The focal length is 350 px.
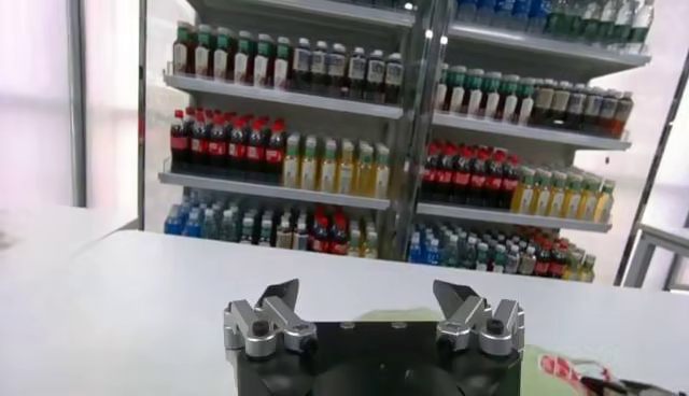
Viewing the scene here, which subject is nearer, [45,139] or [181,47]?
[181,47]

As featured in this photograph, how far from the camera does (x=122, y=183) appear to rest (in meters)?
2.021

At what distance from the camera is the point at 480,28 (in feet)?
4.467

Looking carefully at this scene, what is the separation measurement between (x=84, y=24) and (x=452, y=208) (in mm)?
2029

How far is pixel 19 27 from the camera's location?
1709 millimetres

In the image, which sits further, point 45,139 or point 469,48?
point 45,139

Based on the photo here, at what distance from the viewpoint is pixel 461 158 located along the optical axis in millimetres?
1459

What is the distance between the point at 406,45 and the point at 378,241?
31.98 inches

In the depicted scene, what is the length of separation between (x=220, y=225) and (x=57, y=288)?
102.6cm

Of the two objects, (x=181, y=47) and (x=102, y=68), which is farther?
(x=102, y=68)

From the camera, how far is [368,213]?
1653 millimetres

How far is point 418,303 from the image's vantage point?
1.640 feet

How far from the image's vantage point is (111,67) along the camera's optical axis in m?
1.876

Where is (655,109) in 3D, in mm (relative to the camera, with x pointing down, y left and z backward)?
(-388, -1291, -1471)

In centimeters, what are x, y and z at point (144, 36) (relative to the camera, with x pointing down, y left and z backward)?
(-54.0, 66.3, -114.3)

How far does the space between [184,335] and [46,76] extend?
6.879 ft

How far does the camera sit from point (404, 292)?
0.525m
